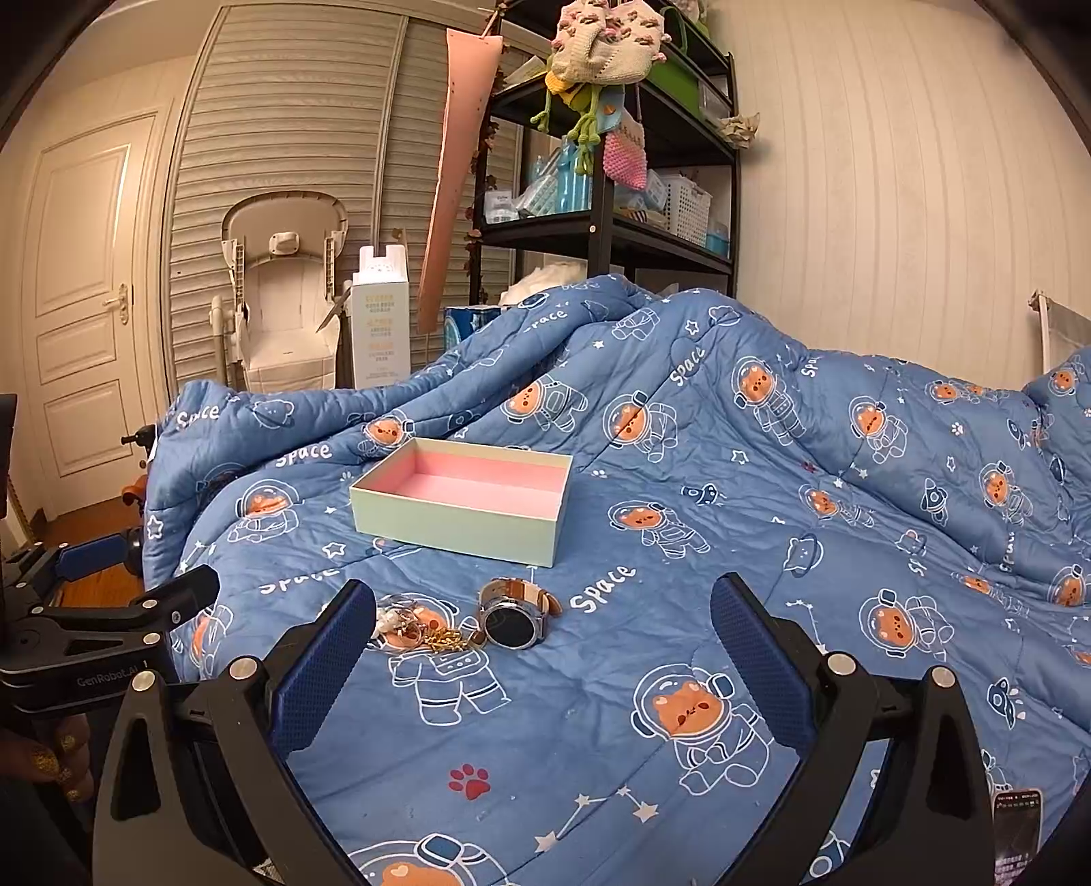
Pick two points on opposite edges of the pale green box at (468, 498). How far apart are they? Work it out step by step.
Real span: about 22.4 cm
Endpoints: (354, 483), (563, 512)
Apparent span = sqrt((563 - 354)^2 + (512 - 483)^2) = 211 px
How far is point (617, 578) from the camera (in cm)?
34.6
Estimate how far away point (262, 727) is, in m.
0.048
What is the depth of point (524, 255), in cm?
205.6
